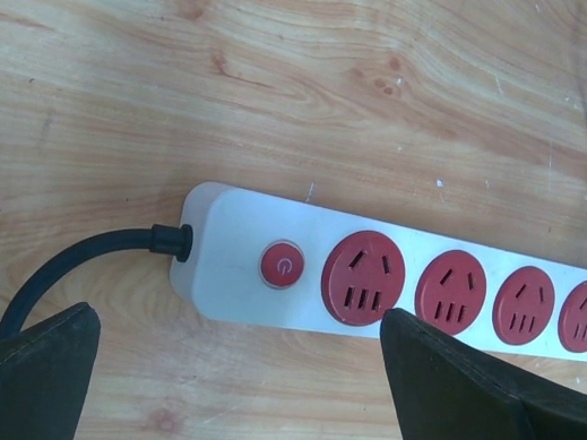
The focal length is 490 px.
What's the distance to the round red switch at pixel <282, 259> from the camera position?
roughly 0.170 m
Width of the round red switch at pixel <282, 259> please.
roughly 0.016 m
